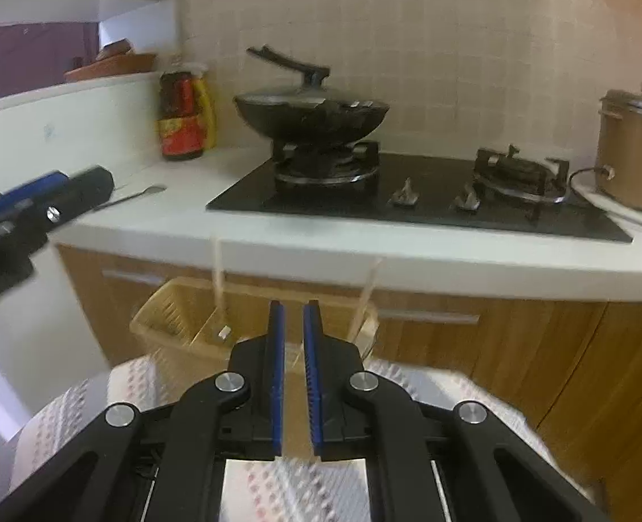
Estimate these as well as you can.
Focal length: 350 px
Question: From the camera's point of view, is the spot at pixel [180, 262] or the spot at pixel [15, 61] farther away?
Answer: the spot at pixel [15, 61]

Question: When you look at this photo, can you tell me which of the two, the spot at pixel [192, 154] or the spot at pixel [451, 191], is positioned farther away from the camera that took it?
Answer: the spot at pixel [192, 154]

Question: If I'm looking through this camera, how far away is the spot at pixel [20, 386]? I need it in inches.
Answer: 18.6 inches

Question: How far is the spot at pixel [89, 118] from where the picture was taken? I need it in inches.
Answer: 23.6 inches

